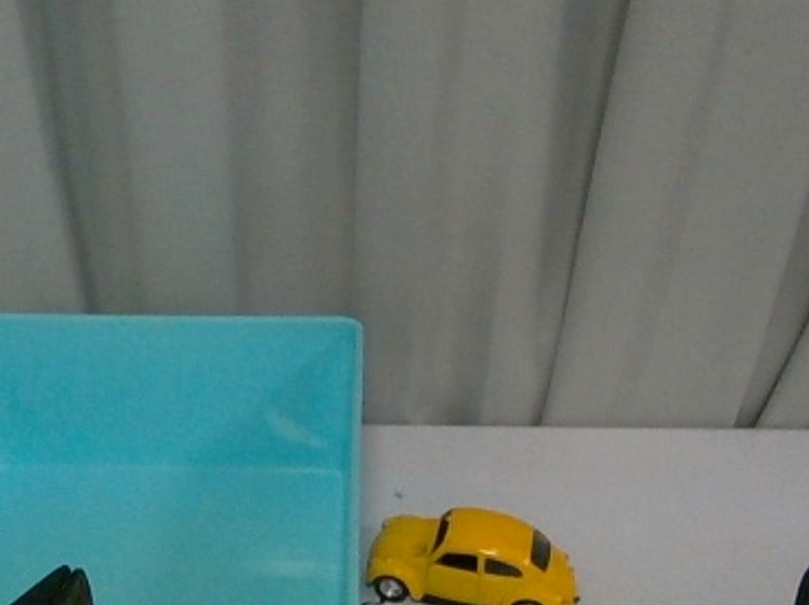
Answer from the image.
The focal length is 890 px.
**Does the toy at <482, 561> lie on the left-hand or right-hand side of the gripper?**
My answer: right.

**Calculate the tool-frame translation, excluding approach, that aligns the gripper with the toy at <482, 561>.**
Move the gripper 5.5 cm to the right and 22.1 cm down.

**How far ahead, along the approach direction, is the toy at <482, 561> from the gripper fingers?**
Close to 25.4 cm.

